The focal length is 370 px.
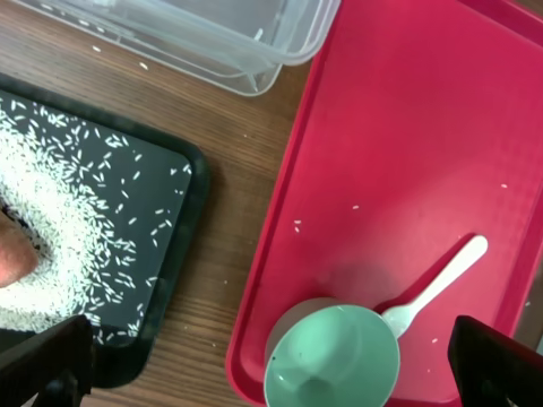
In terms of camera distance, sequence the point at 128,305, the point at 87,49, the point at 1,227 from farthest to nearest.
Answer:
the point at 128,305, the point at 87,49, the point at 1,227

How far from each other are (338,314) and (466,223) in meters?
0.160

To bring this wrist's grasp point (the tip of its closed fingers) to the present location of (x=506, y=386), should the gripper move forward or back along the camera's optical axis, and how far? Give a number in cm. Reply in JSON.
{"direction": "back", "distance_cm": 2.2}

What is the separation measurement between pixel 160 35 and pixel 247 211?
0.482 feet

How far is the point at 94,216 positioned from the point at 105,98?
0.088 metres

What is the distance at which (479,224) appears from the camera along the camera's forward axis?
369 mm

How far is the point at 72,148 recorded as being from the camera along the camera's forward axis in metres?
0.267

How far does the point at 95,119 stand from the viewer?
268mm

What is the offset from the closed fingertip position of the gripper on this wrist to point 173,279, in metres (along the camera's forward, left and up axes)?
(0.196, 0.077, -0.027)

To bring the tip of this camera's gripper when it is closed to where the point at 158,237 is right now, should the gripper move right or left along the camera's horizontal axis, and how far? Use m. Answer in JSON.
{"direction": "left", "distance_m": 0.089}

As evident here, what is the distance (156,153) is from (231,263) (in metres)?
0.109

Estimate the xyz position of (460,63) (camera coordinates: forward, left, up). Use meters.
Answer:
(0.337, -0.176, 0.130)

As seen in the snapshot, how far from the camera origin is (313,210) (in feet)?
1.054

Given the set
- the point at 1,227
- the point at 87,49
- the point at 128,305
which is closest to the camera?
the point at 1,227

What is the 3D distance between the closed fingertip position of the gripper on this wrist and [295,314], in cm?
21.9

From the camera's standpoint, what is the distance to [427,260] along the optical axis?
1.178ft

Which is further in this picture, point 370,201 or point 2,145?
point 370,201

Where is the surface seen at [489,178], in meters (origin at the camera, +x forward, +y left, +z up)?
(0.364, -0.218, 0.025)

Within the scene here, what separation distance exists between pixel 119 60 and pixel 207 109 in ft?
0.235

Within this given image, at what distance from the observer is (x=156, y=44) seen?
0.267 m

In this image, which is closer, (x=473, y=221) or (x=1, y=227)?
(x=1, y=227)

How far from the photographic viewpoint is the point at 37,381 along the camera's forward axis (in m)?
0.074

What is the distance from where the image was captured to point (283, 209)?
0.314 meters

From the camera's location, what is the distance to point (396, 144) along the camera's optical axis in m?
0.332

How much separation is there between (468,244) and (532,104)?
0.155 m

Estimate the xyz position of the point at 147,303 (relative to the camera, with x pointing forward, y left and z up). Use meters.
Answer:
(0.297, 0.100, -0.081)

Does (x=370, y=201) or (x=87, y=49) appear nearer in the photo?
(x=87, y=49)
